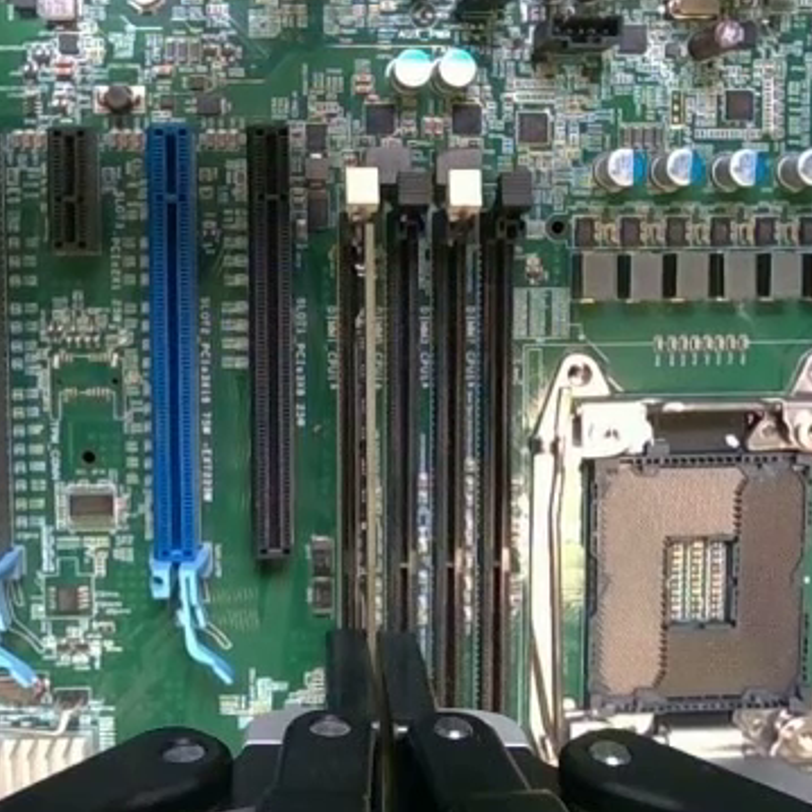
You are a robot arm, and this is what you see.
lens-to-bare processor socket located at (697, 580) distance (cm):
20.2
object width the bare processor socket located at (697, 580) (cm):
4.9
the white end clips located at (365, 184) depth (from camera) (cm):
18.0
